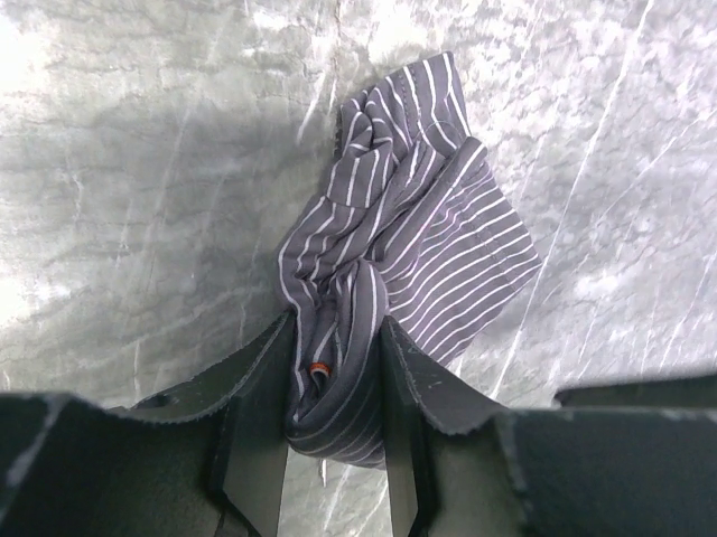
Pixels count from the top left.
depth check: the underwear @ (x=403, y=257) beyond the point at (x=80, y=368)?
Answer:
yes
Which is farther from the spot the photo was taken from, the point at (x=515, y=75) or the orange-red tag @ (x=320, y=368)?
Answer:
point at (x=515, y=75)
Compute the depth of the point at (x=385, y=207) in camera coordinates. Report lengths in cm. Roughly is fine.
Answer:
15
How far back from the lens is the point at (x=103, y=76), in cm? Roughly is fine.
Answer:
11
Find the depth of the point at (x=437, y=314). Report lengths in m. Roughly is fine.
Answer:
0.18
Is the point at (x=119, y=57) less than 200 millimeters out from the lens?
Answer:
yes
